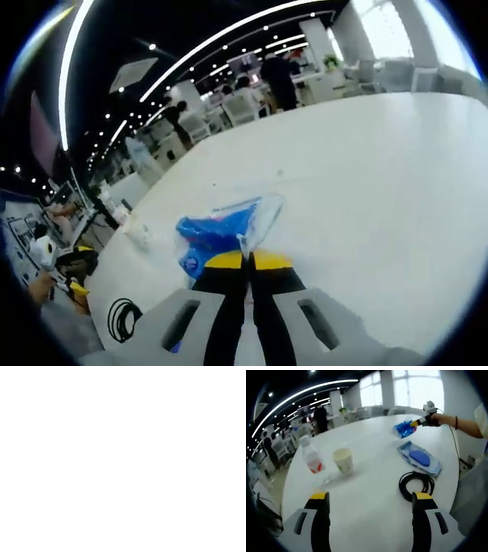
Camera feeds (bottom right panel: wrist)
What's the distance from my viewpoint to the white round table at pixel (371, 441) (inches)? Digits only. 18.1
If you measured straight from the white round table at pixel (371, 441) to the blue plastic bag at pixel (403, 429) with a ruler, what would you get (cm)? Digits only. 19.5
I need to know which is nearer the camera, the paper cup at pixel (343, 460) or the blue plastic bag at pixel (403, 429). paper cup
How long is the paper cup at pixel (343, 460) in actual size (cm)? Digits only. 9.2
